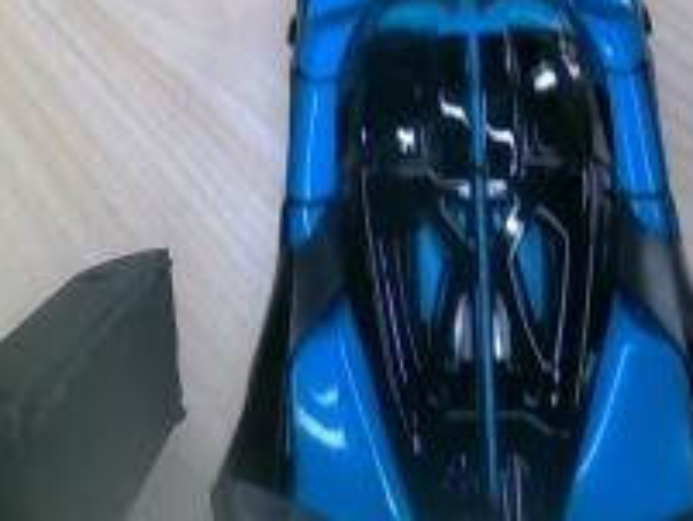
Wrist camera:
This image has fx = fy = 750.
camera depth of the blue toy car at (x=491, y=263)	10.3 cm
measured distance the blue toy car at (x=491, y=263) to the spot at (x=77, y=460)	5.8 cm
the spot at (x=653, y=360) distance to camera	9.7 cm
